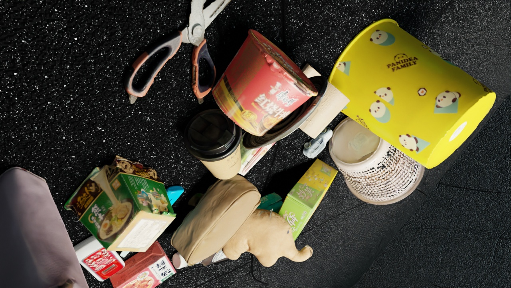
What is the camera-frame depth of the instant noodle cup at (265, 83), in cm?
55.8
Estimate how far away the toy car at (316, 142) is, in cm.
90.8
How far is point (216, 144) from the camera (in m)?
0.578
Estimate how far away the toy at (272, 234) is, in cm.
86.3
